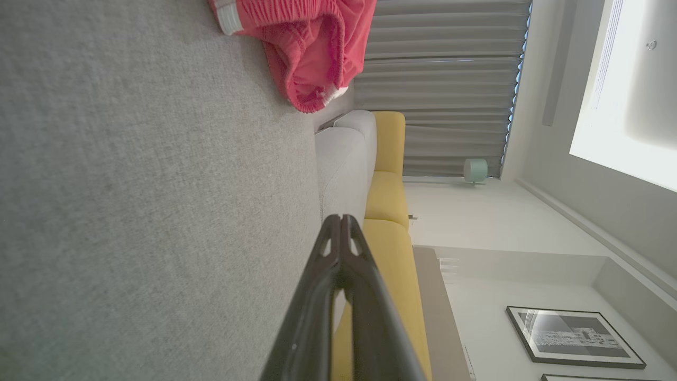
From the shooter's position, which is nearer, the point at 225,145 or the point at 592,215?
the point at 225,145

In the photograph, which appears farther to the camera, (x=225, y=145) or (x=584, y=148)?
(x=584, y=148)

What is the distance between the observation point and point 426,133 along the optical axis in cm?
358.3

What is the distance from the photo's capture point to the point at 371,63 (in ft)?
10.90

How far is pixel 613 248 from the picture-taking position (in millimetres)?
1900

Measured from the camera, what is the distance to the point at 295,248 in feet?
0.96

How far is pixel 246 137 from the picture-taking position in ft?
0.62

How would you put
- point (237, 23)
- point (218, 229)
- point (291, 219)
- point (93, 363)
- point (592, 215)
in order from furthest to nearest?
point (592, 215) → point (291, 219) → point (218, 229) → point (237, 23) → point (93, 363)

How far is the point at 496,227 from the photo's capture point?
2291 millimetres

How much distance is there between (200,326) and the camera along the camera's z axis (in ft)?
0.50

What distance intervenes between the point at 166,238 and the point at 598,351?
224.4 centimetres

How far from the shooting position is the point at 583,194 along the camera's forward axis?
243.0 cm

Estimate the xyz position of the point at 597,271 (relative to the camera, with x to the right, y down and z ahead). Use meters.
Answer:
(1.990, 0.534, 1.895)

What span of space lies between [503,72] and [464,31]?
71.0 centimetres

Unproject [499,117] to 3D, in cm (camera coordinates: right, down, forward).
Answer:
(211.7, -112.4, 334.9)

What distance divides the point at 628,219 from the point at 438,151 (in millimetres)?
2109

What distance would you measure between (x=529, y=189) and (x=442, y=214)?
4.745 ft

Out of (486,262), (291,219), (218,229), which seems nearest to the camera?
(218,229)

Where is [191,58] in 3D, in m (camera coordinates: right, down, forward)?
(-0.080, -0.078, 0.137)

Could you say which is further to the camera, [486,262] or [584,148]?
[584,148]

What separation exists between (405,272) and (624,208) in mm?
2138

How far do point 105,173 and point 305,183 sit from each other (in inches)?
9.22

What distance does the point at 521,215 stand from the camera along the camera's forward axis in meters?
2.53
